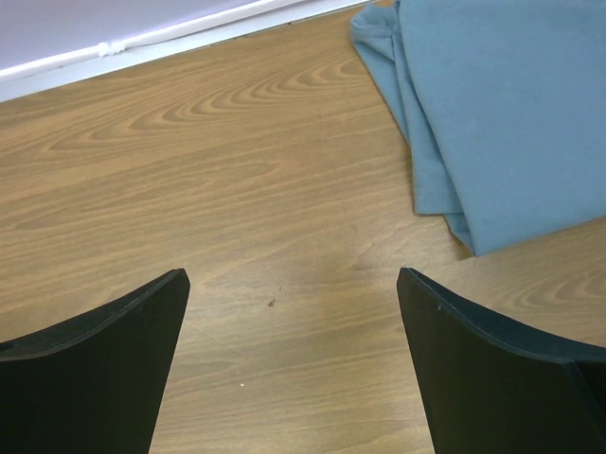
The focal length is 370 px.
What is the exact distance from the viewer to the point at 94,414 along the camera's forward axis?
0.279 ft

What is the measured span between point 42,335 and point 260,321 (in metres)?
0.25

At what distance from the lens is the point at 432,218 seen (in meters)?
0.32

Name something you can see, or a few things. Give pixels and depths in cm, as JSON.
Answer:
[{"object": "dusty blue-grey t-shirt", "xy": [511, 104], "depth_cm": 28.8}]

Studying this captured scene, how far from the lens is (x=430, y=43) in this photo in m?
0.30

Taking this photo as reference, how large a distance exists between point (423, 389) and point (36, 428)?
0.341 ft

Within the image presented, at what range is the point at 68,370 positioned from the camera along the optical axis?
0.08 m

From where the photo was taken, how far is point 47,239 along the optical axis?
0.37 meters

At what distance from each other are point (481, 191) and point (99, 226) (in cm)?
34.5

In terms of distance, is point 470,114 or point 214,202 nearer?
point 470,114

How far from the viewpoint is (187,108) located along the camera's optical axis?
1.196 ft

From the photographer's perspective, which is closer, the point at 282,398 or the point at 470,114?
the point at 470,114

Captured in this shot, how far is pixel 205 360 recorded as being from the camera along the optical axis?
33.0 centimetres

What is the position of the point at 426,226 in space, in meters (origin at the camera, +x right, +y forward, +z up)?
(0.104, 0.319, 0.002)

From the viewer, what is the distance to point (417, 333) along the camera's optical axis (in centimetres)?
12.6

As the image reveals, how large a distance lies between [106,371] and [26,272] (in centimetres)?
35.9

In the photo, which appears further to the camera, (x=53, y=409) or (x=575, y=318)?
(x=575, y=318)

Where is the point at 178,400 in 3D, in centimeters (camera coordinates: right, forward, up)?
(-11.3, 32.9, -15.3)
